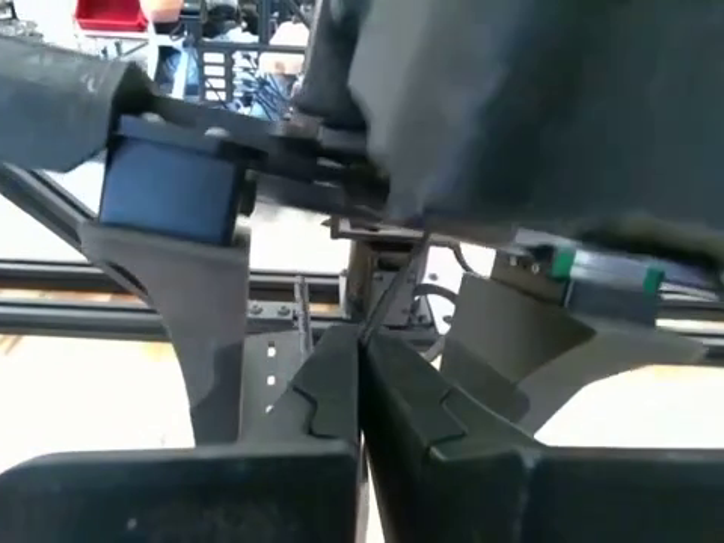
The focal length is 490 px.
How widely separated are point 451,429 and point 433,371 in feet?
0.06

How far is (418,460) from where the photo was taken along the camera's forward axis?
67 mm

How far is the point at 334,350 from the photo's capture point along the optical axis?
9.1 centimetres

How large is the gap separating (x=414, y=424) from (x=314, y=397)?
15 mm

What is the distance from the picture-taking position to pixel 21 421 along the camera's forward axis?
287mm

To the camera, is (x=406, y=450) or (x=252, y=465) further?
(x=406, y=450)

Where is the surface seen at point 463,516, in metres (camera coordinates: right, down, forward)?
(0.011, 0.026, 0.054)

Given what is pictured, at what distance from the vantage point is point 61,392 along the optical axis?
31.0 cm

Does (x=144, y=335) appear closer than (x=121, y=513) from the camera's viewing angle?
No

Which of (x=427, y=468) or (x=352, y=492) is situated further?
(x=427, y=468)

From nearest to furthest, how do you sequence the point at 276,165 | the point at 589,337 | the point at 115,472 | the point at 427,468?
the point at 115,472 < the point at 427,468 < the point at 276,165 < the point at 589,337

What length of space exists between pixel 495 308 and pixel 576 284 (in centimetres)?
2.7

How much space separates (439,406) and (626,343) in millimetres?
80

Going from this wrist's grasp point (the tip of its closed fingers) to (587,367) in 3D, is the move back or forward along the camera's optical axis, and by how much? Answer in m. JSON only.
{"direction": "forward", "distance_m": 0.022}

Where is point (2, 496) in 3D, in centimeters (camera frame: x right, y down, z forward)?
(-2.6, 1.7, 3.3)

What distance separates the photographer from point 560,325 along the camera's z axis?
134 mm

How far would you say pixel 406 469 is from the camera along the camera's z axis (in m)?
0.07

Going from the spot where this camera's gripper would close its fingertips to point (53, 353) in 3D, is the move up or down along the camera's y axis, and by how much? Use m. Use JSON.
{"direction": "down", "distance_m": 0.042}

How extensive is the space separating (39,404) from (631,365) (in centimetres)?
33.1

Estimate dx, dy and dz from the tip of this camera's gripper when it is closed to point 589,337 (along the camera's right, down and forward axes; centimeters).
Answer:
(5.7, -0.2, 1.8)

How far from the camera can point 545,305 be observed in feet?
0.46

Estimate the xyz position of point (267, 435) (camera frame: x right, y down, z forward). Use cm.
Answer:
(-1.2, 2.0, 6.1)

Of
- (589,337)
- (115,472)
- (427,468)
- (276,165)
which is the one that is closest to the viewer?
(115,472)

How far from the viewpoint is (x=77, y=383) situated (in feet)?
1.04

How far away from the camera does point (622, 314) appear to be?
5.06 inches

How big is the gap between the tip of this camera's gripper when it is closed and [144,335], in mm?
305

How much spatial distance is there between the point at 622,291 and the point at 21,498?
0.13 meters
